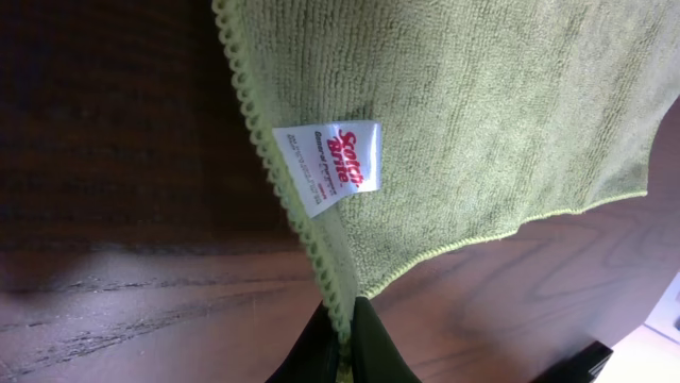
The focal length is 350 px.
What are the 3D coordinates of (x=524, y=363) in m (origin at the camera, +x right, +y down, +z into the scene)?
(0.179, 0.169, 0.338)

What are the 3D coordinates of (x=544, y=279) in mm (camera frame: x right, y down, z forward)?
(154, 66, 261)

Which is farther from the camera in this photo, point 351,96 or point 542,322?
point 542,322

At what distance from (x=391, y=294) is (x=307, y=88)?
3.91 inches

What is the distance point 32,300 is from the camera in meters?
0.07

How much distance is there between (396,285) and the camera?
15.1 centimetres

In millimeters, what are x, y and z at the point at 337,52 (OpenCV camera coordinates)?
(-1, -36, 90)

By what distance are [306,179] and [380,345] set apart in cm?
5.0

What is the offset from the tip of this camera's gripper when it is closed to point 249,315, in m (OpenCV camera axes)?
(-0.029, 0.006, 0.015)

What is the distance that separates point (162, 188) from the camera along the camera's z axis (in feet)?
0.26

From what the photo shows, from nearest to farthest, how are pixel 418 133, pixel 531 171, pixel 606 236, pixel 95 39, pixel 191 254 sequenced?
pixel 95 39 → pixel 191 254 → pixel 418 133 → pixel 531 171 → pixel 606 236

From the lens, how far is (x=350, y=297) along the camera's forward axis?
0.09 meters

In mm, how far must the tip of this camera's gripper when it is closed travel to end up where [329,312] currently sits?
19

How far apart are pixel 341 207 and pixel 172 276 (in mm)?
53

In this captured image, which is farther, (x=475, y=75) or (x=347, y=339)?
(x=475, y=75)

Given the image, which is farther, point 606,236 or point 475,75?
point 606,236

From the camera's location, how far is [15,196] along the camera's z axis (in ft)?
0.21

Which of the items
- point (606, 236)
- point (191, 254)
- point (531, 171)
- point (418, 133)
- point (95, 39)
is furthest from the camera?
point (606, 236)

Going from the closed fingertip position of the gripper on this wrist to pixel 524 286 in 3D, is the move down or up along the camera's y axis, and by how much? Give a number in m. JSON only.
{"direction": "down", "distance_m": 0.033}

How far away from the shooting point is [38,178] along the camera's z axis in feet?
0.21

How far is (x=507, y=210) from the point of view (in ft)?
0.54

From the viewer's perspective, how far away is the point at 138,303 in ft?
0.29

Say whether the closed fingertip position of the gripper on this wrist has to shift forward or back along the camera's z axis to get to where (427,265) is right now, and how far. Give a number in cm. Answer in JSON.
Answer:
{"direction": "forward", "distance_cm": 6.2}

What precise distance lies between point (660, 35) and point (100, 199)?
0.873 ft

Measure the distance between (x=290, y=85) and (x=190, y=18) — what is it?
26 mm

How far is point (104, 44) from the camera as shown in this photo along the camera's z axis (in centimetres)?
6.3

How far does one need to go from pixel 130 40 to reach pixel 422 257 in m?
0.12
